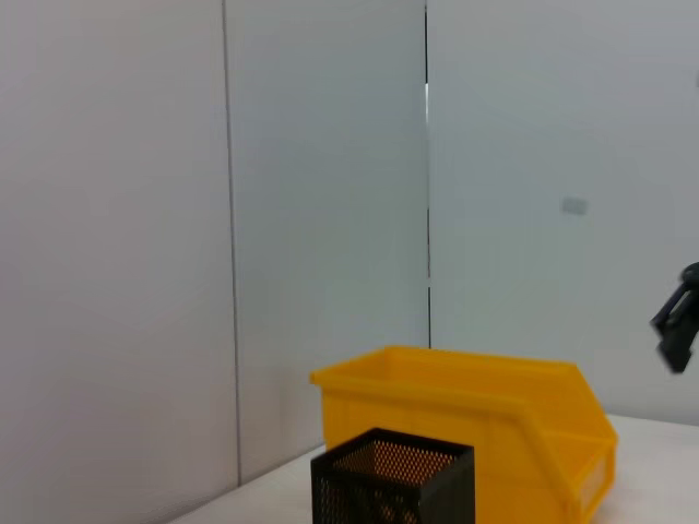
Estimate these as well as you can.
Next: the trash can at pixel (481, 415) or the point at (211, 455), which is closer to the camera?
the trash can at pixel (481, 415)
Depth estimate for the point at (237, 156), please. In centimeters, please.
60.3 cm
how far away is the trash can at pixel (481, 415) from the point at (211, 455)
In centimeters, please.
25.3 cm
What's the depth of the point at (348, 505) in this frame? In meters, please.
0.368 m
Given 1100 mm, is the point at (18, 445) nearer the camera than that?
yes
